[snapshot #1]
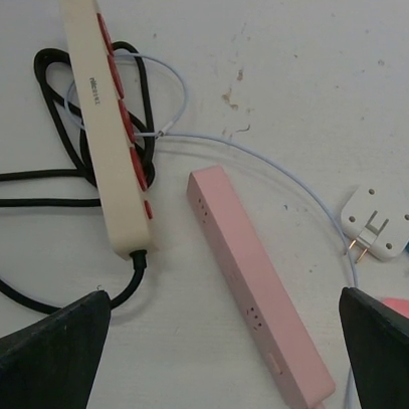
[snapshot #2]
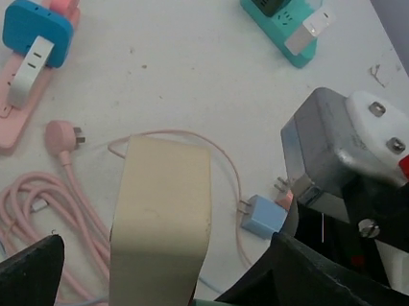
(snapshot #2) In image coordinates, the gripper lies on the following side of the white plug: right.
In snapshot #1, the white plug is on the right.
